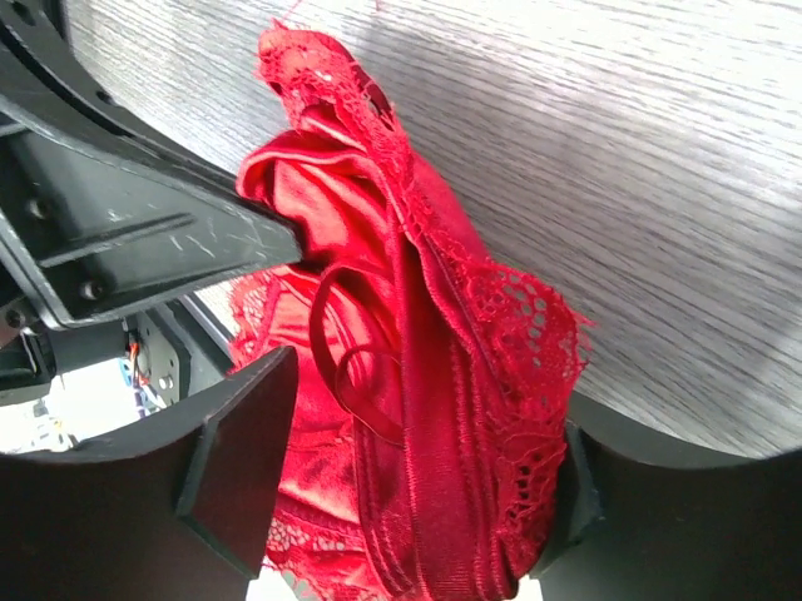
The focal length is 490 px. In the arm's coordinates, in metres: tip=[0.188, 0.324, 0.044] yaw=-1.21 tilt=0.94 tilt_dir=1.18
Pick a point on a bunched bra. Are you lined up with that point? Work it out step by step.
Bunched bra: pixel (414, 377)
Where the gripper would land if it went straight down: (393, 359)
Error right in the image ≈ 0.040 m
Error up in the image ≈ 0.019 m, ignoring height (the point only appears below the landing spot because of the viewpoint)
Image right, in the arm's axes = (cos(yaw), sin(yaw)) = (cos(-1.21), sin(-1.21)) = (0.353, -0.936)
Image up, in the arm's axes = (-sin(yaw), cos(yaw)) = (0.936, 0.353)
Move = error right × image right + error up × image up = 0.040 × (0.353, -0.936) + 0.019 × (0.936, 0.353) = (0.032, -0.031) m
Goal = tip + move = (0.188, 0.324) + (0.032, -0.031) = (0.220, 0.293) m
Length of the move = √(0.032² + (-0.031)²) = 0.045 m
Lined up (within 0.02 m)? 0.045 ≥ 0.02, so no
